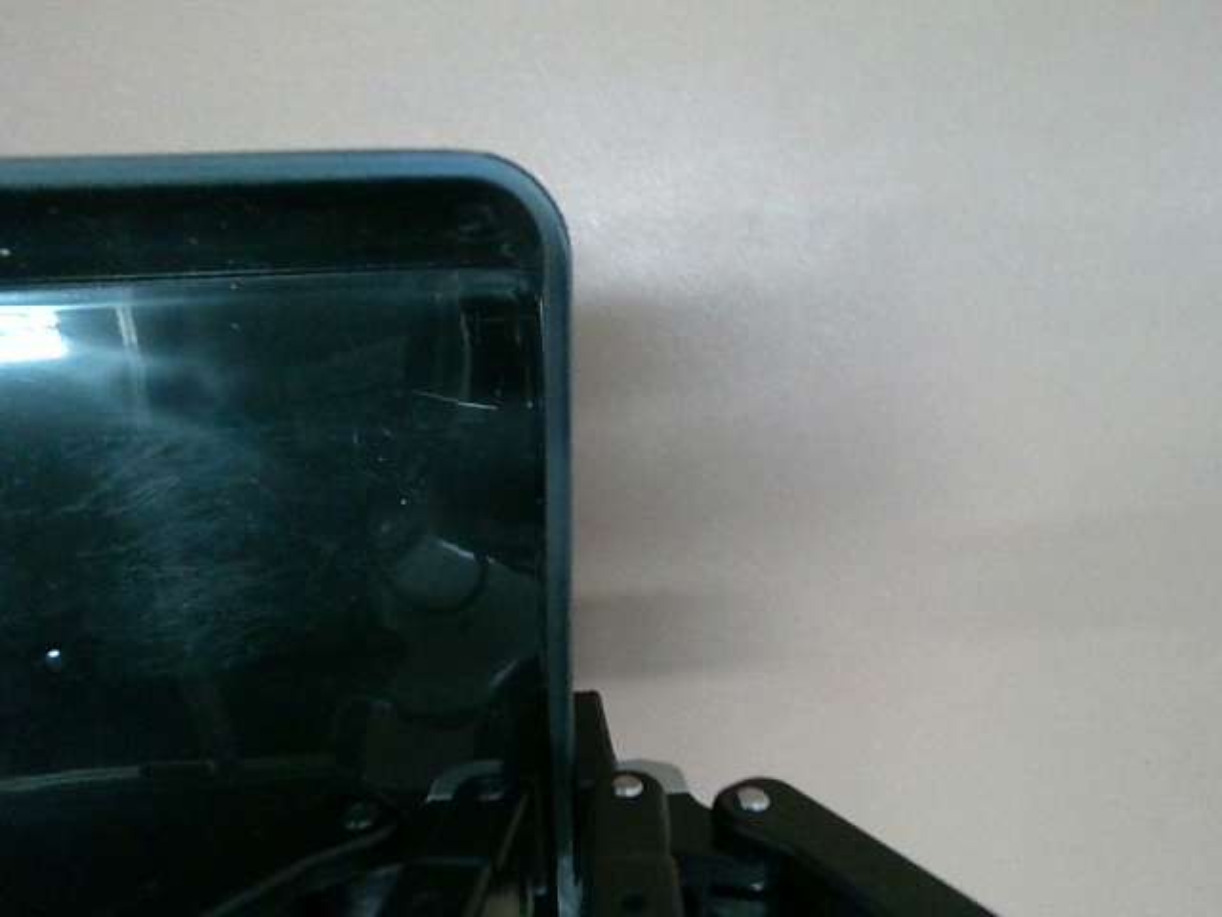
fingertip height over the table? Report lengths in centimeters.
6.8 centimeters
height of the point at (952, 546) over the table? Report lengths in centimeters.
0.0 centimeters
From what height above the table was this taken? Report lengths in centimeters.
21.5 centimeters
